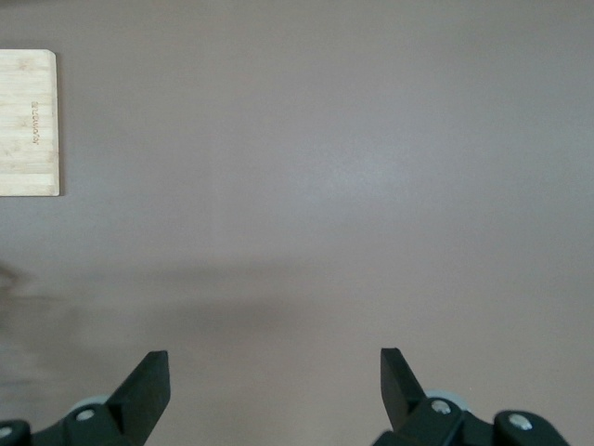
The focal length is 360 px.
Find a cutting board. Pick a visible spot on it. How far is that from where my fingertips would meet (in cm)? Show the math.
Where the fingertips would meet: at (275, 355), depth ≈ 16.4 cm
Cutting board: at (30, 163), depth ≈ 59.7 cm
Ahead = object depth - fingertip depth = 59.7 - 16.4 = 43.3 cm
Right of the fingertips ≈ -44.1 cm
Down from the fingertips ≈ -16.3 cm
Distance = √(ahead² + right² + down²) = √(43.3² + (-44.1)² + (-16.3)²) = 63.9 cm
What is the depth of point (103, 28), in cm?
60.0
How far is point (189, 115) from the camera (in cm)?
60.5
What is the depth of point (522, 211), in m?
0.61
